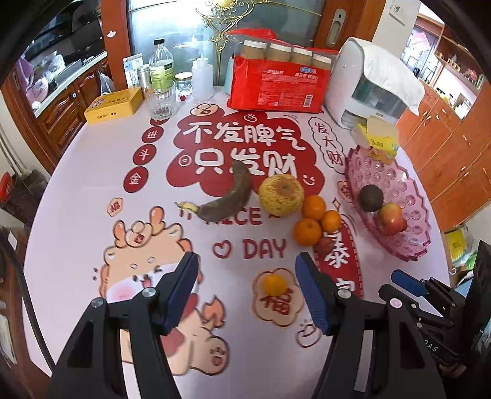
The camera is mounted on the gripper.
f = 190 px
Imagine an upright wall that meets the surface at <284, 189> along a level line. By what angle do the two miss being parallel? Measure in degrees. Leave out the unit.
79
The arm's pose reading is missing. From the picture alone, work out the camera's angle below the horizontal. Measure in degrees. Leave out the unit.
58
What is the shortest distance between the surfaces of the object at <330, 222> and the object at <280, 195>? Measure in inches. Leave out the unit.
2
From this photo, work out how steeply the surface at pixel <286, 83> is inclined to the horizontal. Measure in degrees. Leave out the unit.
84
